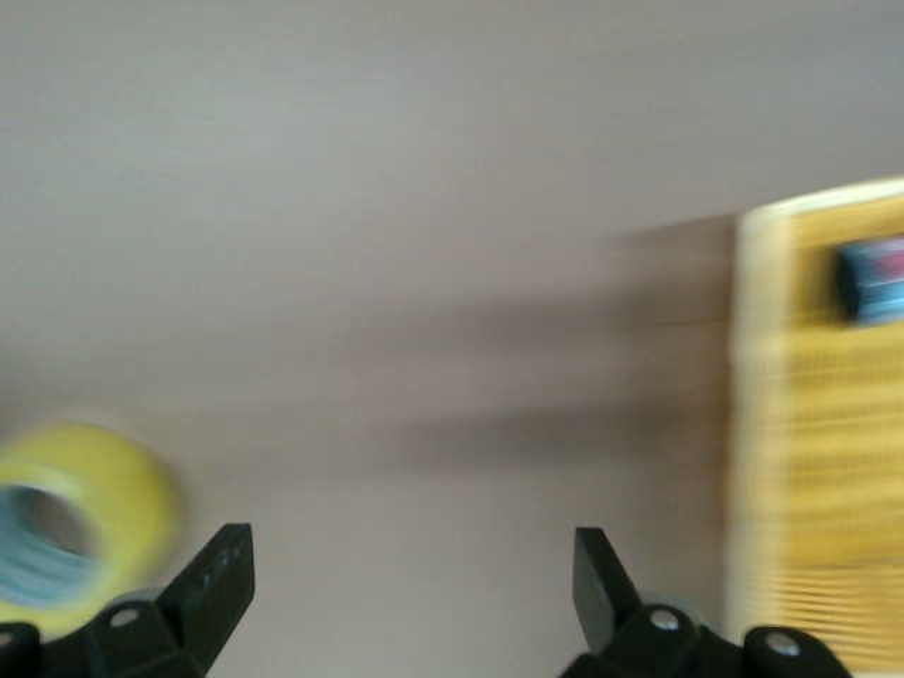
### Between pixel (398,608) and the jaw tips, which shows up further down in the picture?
pixel (398,608)

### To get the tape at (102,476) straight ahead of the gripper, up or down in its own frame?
down

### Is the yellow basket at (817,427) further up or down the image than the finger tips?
up

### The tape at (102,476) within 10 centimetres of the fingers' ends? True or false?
false

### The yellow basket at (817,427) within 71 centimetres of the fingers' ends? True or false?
true

